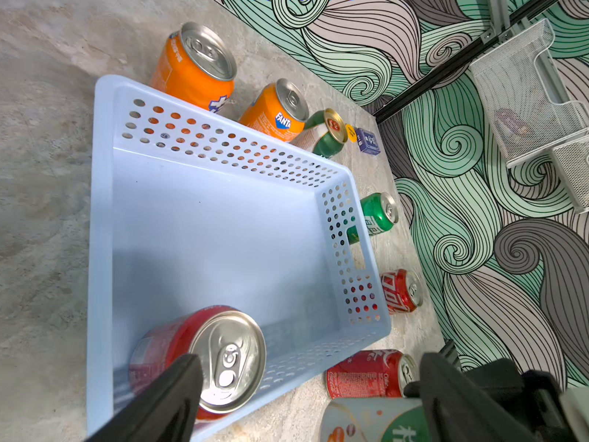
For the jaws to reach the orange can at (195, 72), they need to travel one hundred two millimetres left, one hundred two millimetres up and one hundred ninety-two millimetres forward.
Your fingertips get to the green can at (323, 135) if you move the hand nineteen millimetres right, thirty-five millimetres up and three hundred seven millimetres forward.
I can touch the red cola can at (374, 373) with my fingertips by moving eighty millimetres right, two hundred three millimetres down and one hundred thirty-three millimetres forward.
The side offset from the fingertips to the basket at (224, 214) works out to one hundred seven millimetres left.
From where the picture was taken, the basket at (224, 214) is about three hundred thirteen millimetres away.
